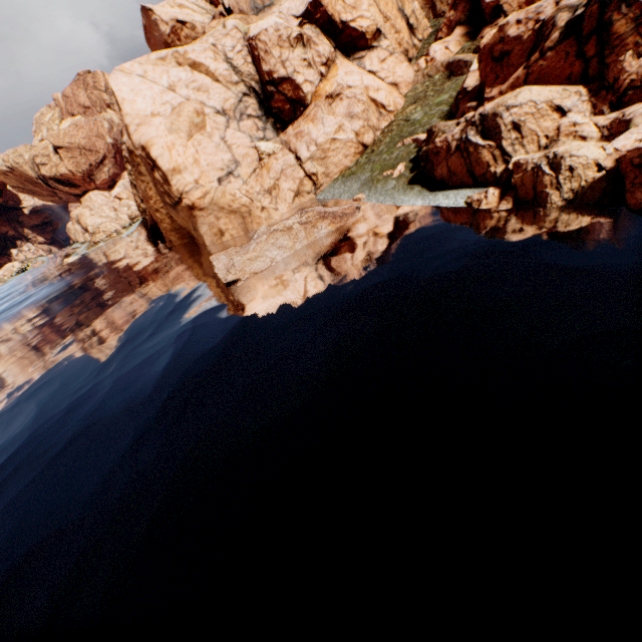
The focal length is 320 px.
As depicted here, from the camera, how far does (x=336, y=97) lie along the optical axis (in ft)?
123

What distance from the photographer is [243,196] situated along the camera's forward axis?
3509 cm

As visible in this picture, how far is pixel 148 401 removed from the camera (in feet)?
51.9

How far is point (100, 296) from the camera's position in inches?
1455

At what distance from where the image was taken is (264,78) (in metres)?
41.0

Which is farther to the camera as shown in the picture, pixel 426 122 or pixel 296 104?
pixel 296 104

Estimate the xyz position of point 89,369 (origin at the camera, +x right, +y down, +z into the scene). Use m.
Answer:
(-15.58, 3.28, 21.62)

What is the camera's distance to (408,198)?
2466 cm

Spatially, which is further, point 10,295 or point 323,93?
point 10,295

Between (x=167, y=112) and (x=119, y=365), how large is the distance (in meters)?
32.5

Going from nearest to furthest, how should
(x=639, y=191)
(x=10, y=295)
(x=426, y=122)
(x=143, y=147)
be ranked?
1. (x=639, y=191)
2. (x=426, y=122)
3. (x=143, y=147)
4. (x=10, y=295)

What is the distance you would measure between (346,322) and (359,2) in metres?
46.0

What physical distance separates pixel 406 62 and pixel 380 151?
18.7 meters

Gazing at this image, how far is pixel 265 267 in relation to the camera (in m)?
24.3

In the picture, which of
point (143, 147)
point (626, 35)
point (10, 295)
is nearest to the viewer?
point (626, 35)

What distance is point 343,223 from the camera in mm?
26078

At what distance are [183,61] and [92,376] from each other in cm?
3964

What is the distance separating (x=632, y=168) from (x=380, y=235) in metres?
12.2

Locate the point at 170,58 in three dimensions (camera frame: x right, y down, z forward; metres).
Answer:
(-18.24, -31.69, 38.78)

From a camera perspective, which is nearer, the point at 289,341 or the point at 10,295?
the point at 289,341

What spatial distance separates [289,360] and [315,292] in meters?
5.46

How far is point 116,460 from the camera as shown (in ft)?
43.5

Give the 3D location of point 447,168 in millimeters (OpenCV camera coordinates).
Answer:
(8703, -10492, 22016)
